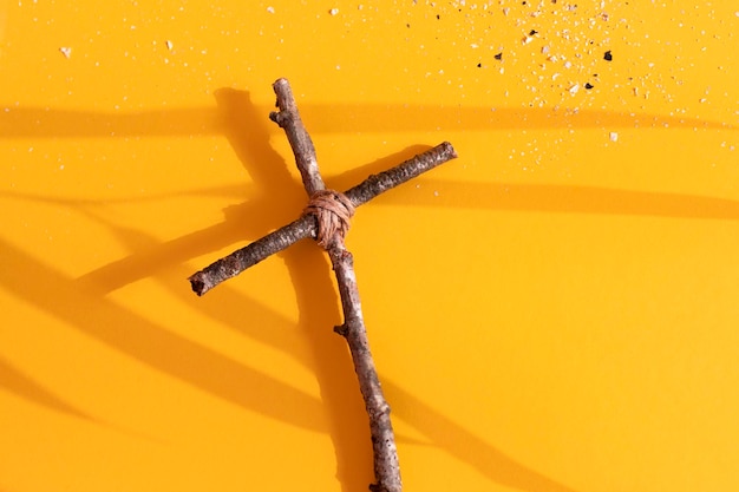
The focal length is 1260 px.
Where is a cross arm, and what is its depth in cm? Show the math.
Position in the image: (309, 220)
Opposite edges: (191, 286), (451, 146)
Span in pixels = √((451 − 191)² + (286 − 146)²) = 295 px
Actual span ≈ 10.7 cm
Depth = focal length × actual span / span in pixels = 1260 × 10.7 / 295 = 45.7 cm
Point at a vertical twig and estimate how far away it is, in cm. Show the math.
Position in the image: (331, 238)
Opposite edges: (285, 79), (380, 490)
Span in pixels = √((380 − 285)² + (490 − 79)²) = 422 px
Actual span ≈ 15.2 cm
Depth = focal length × actual span / span in pixels = 1260 × 15.2 / 422 = 45.4 cm
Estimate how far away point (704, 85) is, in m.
0.497
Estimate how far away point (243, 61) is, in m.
0.492
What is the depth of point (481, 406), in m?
0.471
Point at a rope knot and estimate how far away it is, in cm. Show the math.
Position in the image: (331, 216)
Opposite edges: (328, 190), (332, 246)
Span in pixels = √((332 − 328)² + (246 − 190)²) = 56 px
Actual span ≈ 2.0 cm
Depth = focal length × actual span / span in pixels = 1260 × 2.0 / 56 = 45.0 cm
